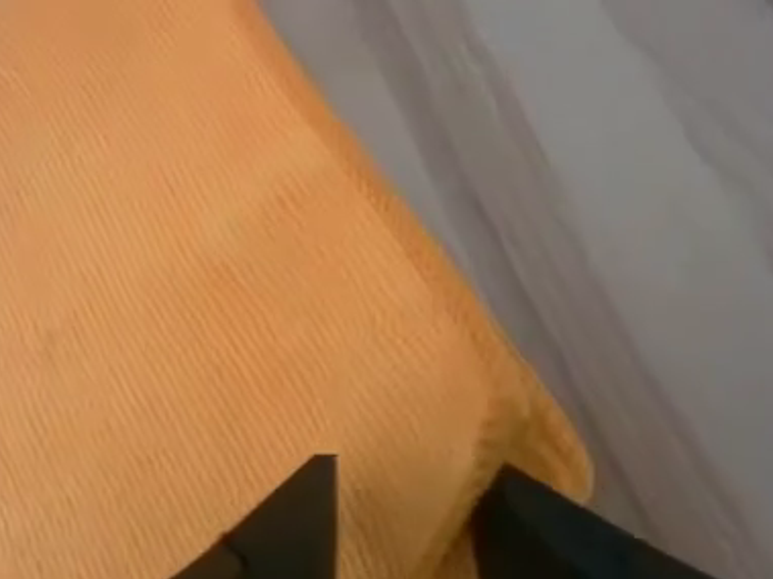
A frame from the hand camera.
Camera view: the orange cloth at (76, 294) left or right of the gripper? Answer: Left.
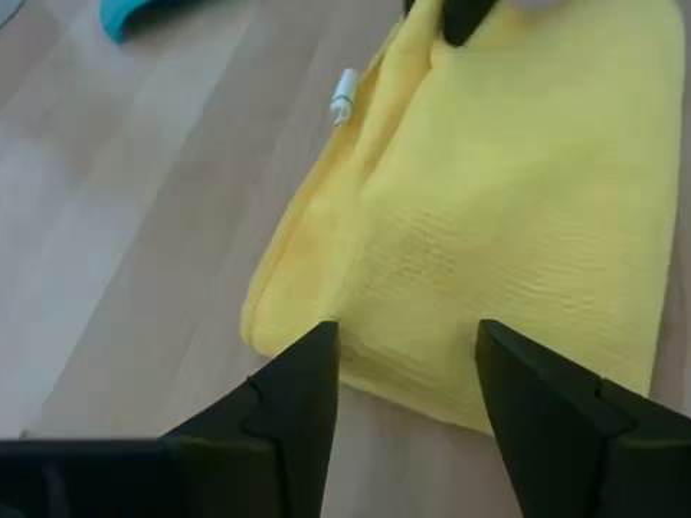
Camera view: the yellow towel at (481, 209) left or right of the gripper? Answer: Right.
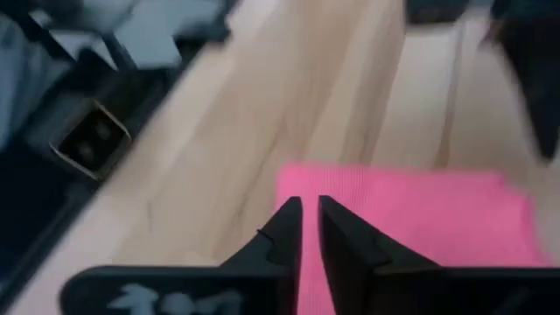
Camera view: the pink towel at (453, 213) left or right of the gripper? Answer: Right.
